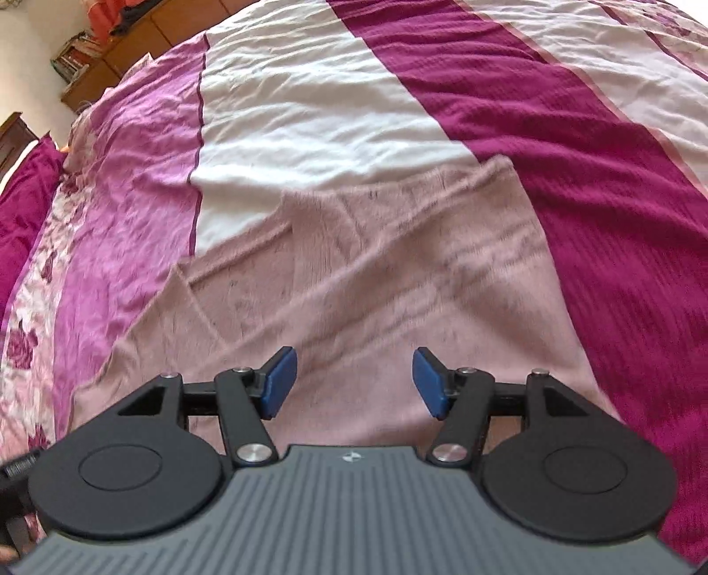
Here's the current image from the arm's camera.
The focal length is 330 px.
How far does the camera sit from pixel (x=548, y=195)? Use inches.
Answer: about 8.6 inches
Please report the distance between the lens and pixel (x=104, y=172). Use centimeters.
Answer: about 58.4 centimeters
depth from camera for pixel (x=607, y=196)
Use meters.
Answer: about 0.193 meters
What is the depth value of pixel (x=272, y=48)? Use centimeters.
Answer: about 49.3 centimeters
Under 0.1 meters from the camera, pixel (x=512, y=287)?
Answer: nope
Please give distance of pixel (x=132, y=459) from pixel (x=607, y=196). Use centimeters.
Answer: about 29.6 centimeters
